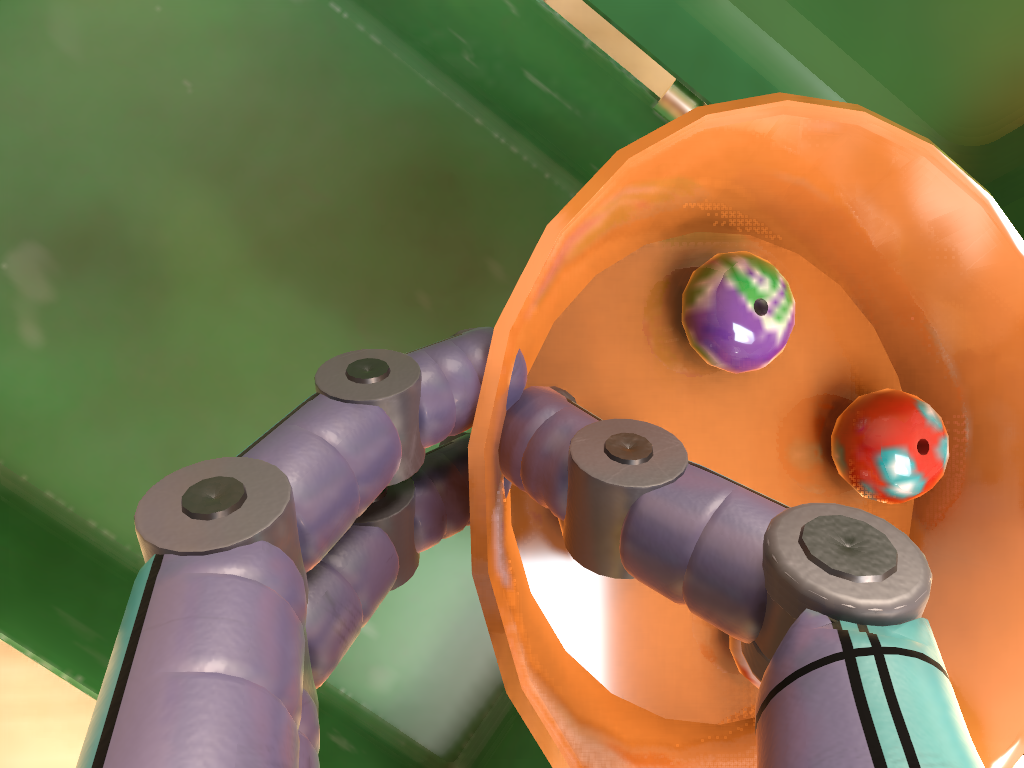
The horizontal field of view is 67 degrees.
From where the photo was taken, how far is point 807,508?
0.07 metres

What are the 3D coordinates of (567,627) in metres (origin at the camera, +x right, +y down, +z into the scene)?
(0.008, 0.033, 0.106)

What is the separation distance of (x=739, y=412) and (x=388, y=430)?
0.07 metres

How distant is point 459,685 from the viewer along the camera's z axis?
0.21 metres

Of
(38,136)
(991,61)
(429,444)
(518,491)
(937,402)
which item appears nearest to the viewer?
(429,444)

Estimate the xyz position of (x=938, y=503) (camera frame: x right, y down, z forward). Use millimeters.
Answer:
(71, 20, 128)

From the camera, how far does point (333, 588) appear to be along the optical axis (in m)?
0.07

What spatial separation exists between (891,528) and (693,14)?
0.462 feet

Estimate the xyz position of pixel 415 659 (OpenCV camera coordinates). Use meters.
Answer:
(-0.026, 0.073, 0.205)

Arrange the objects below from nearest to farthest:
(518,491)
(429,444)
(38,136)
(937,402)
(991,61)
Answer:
(429,444) → (518,491) → (937,402) → (991,61) → (38,136)

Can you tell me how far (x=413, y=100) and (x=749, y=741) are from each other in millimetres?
174

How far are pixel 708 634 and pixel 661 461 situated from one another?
0.05 meters

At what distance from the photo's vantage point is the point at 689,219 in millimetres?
113

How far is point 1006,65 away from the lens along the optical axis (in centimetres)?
15.4

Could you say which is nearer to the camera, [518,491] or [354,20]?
[518,491]

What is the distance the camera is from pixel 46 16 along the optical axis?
7.69 inches

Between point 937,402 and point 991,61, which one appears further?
point 991,61

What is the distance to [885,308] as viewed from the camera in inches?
4.99

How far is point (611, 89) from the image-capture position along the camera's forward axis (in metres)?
0.18

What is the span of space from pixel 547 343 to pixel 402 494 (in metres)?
0.03

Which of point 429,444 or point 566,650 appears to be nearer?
point 429,444

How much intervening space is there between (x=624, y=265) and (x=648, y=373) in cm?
1.6

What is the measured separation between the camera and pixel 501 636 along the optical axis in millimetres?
80
